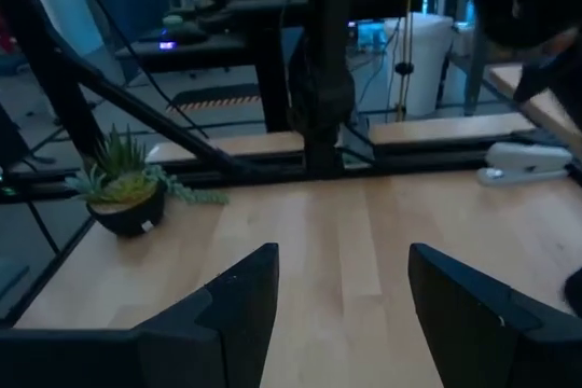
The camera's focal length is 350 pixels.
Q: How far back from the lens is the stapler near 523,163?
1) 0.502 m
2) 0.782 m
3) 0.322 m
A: 1
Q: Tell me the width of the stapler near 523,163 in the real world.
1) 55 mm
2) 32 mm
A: 1
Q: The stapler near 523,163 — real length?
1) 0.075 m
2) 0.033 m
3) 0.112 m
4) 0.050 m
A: 3
